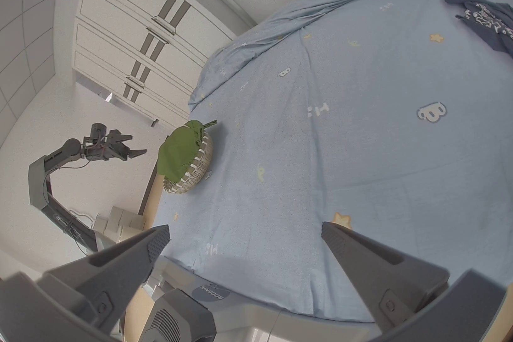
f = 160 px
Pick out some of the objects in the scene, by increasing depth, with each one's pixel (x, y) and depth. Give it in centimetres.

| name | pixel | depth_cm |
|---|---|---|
| woven basket | [197, 170] | 51.7 |
| green cloth | [176, 154] | 62.5 |

